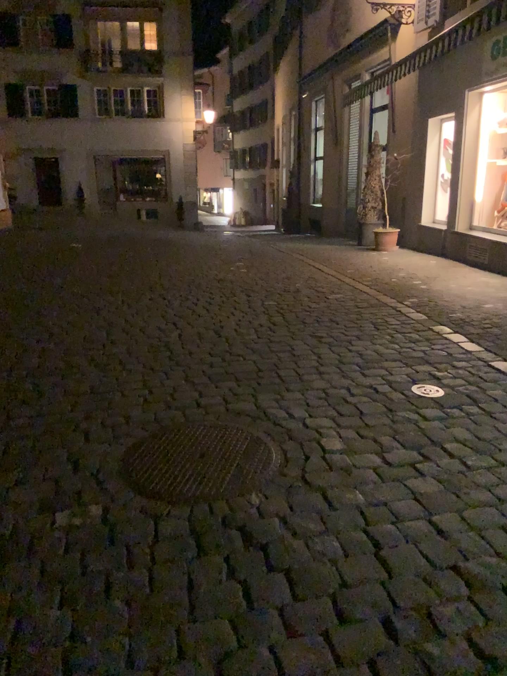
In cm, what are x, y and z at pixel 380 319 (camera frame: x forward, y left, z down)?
(496, -114, -10)

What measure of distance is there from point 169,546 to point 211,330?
281 cm

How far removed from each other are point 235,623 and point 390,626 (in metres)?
0.46

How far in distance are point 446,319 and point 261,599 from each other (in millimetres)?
3677

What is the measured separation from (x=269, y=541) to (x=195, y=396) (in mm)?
1383

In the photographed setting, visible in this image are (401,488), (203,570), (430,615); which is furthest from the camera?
(401,488)

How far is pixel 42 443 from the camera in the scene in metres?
2.69

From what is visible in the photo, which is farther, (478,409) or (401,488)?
(478,409)

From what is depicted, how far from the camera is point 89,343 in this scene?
4.27m

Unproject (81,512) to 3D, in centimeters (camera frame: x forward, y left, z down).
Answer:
(215, 66, 70)

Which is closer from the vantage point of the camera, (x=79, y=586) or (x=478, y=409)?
(x=79, y=586)

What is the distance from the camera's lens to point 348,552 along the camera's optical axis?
1956mm

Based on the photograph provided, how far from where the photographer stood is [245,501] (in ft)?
7.29

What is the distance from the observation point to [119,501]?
2227mm

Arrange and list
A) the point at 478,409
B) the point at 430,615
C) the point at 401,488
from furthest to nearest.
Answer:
the point at 478,409 → the point at 401,488 → the point at 430,615

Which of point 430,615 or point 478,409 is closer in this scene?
point 430,615

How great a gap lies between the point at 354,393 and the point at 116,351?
178cm

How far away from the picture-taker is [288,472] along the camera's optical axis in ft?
8.00

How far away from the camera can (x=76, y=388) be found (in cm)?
337

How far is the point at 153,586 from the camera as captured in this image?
1812 mm

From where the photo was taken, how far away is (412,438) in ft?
9.22

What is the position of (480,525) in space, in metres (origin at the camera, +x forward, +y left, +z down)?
(2.10, -0.86, 0.73)

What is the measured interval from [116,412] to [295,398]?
1.02 meters
